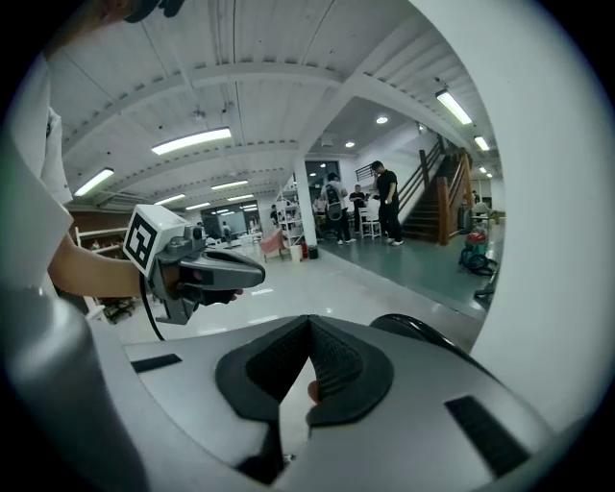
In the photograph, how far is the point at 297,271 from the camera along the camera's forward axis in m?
3.025

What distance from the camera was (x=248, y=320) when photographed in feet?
5.316

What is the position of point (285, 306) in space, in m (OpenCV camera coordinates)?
(-0.321, 0.829, 1.852)

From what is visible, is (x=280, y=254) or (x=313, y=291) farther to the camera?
(x=280, y=254)

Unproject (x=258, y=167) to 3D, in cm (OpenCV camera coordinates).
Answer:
(-161.7, -244.3, 418.5)

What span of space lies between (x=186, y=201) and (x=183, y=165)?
258.7 cm

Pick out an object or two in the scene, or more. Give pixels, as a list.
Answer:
- seat [418,331]

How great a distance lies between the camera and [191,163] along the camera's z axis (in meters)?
2.381

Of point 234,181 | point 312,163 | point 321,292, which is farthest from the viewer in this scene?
point 312,163

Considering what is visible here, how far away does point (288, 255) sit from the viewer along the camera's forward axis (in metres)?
4.460

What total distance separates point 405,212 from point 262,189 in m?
4.649

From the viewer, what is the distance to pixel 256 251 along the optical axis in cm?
532.8

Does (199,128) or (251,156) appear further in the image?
(251,156)

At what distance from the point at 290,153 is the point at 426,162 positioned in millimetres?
4206

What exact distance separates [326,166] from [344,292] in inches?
209.84

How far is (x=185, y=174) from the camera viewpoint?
3107 mm

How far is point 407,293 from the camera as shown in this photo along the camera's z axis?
1.283 m

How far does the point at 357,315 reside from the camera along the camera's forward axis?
145.9 cm
